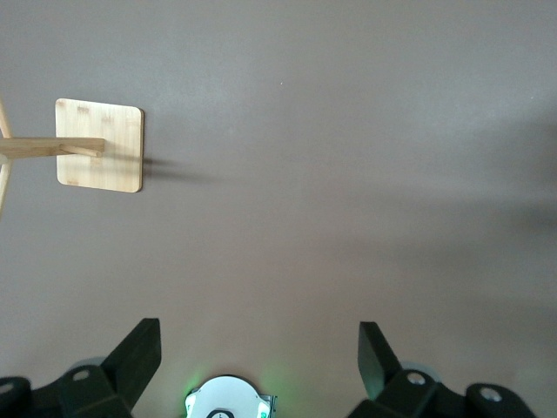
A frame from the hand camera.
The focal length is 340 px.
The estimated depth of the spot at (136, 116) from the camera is 24.2 in.
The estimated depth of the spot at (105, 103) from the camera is 24.4 in.
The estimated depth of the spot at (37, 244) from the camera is 26.8 in.
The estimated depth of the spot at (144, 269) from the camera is 27.2 in.
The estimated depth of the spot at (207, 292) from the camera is 27.5 in.
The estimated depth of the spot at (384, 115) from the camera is 24.3 in.
